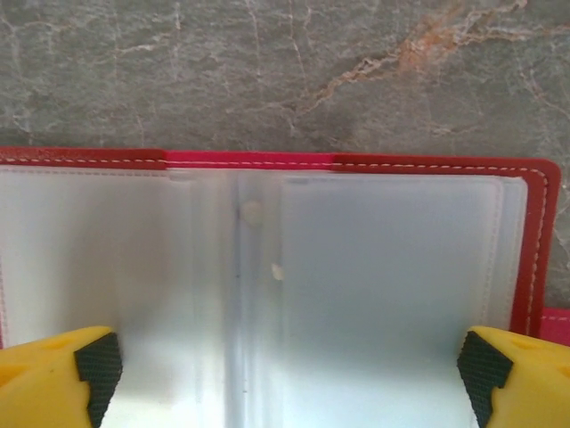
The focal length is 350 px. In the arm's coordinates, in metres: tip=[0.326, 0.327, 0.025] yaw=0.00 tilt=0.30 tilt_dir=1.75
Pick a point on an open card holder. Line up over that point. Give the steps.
Open card holder: at (266, 267)
Spot straight below the gripper: (290, 342)
Error right in the picture ≈ -0.006 m
Error up in the picture ≈ 0.022 m
Picture right, in the arm's axes = (cos(yaw), sin(yaw)) = (cos(0.00), sin(0.00)) = (1.000, 0.000)
Picture up, in the arm's axes = (-sin(yaw), cos(yaw)) = (0.000, 1.000)
Move = error right × picture right + error up × picture up = -0.006 × (1.000, 0.000) + 0.022 × (0.000, 1.000) = (-0.006, 0.022) m
Target = tip + move = (0.326, 0.327) + (-0.006, 0.022) = (0.320, 0.349) m
Length of the move = √((-0.006)² + 0.022²) = 0.023 m
Lined up before moving (within 0.02 m)? 0.023 ≥ 0.02, so no
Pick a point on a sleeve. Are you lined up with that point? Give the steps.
Sleeve: at (392, 294)
Spot straight below the gripper: (290, 342)
Error right in the picture ≈ 0.026 m
Error up in the picture ≈ 0.015 m
Picture right, in the arm's axes = (cos(yaw), sin(yaw)) = (cos(0.00), sin(0.00)) = (1.000, 0.000)
Picture up, in the arm's axes = (-sin(yaw), cos(yaw)) = (0.000, 1.000)
Move = error right × picture right + error up × picture up = 0.026 × (1.000, 0.000) + 0.015 × (0.000, 1.000) = (0.026, 0.015) m
Target = tip + move = (0.326, 0.327) + (0.026, 0.015) = (0.352, 0.342) m
Length of the move = √(0.026² + 0.015²) = 0.030 m
Lined up (within 0.02 m)? 0.030 ≥ 0.02, so no
